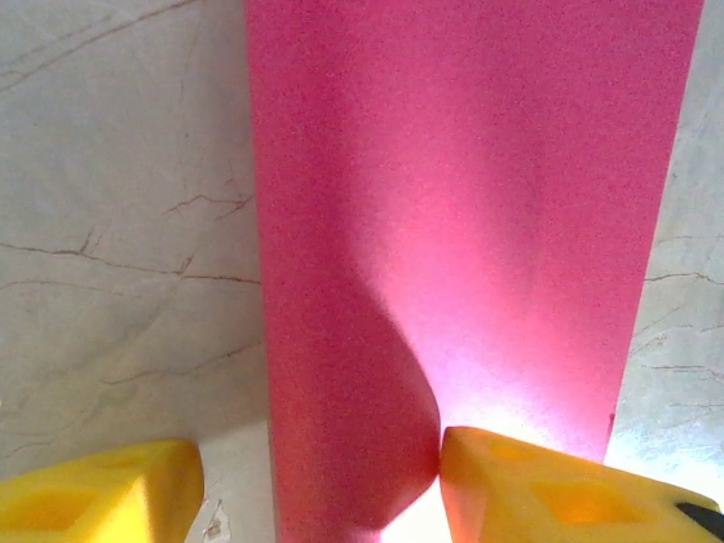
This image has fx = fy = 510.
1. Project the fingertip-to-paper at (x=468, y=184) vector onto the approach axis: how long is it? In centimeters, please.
The forward distance from the fingertips along the gripper's axis to the paper at (x=468, y=184) is 1.4 cm.
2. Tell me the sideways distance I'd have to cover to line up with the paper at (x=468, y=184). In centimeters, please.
For the fingers to line up with the paper at (x=468, y=184), the hand should shift 2.6 cm right.
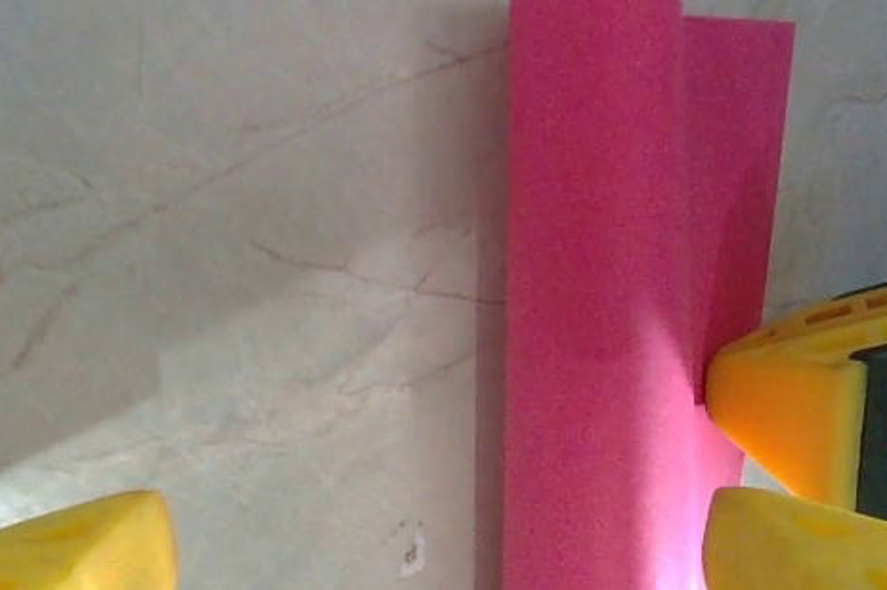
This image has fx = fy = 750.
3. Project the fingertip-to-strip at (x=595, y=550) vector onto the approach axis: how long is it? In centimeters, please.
The forward distance from the fingertips along the gripper's axis to the strip at (x=595, y=550) is 2.4 cm.
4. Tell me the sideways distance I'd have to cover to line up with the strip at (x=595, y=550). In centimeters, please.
For the fingers to line up with the strip at (x=595, y=550), the hand should shift 2.7 cm right.
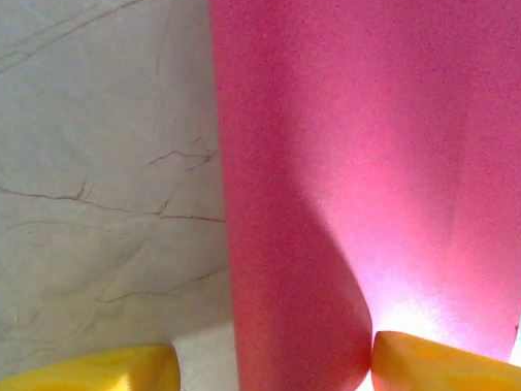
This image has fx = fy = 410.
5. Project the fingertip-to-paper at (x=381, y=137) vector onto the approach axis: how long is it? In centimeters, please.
The forward distance from the fingertips along the gripper's axis to the paper at (x=381, y=137) is 1.2 cm.
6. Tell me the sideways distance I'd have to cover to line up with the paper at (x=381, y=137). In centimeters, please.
For the fingers to line up with the paper at (x=381, y=137), the hand should shift 2.4 cm right.
